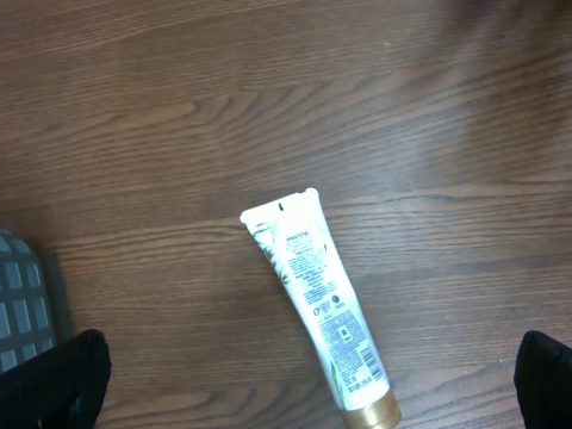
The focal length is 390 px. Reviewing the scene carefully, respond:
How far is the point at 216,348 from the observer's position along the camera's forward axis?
1.227 ft

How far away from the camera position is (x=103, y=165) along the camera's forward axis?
410mm

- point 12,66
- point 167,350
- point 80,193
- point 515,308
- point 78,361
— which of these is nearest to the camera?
point 78,361

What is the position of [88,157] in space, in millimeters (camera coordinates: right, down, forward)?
(-204, -59, 413)

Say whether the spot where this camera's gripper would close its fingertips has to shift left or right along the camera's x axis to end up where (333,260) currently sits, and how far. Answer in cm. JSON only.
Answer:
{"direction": "right", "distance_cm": 3.8}

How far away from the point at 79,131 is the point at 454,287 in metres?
0.409

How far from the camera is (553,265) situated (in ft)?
1.104

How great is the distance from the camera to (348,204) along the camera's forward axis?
0.369 m

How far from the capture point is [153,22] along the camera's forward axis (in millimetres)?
418

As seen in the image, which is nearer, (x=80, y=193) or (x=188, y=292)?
(x=188, y=292)

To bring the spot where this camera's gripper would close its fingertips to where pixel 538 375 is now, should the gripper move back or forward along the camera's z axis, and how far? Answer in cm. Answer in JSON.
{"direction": "back", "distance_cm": 1.9}

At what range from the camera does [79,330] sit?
396mm

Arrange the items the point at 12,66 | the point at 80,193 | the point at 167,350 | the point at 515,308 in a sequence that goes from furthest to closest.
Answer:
the point at 12,66, the point at 80,193, the point at 167,350, the point at 515,308

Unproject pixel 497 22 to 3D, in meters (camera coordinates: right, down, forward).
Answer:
(0.207, -0.189, 0.365)

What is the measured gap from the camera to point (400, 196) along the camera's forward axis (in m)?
0.362

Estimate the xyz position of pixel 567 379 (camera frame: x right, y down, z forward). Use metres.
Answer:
(0.053, 0.031, 0.069)

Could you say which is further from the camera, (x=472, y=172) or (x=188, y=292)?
(x=188, y=292)

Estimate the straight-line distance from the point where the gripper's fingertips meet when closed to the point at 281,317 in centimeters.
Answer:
28.0

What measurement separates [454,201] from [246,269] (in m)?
0.208

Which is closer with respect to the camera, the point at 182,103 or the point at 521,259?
the point at 521,259

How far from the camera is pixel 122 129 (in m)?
0.411

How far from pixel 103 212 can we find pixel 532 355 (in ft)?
1.326

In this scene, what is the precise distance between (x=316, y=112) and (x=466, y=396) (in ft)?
0.982

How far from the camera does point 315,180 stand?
37.6 cm

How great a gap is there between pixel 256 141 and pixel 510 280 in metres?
0.273

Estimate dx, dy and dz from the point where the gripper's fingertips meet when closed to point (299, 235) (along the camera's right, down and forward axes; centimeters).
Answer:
(0.8, -1.6, 24.7)

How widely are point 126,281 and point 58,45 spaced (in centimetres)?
26.8
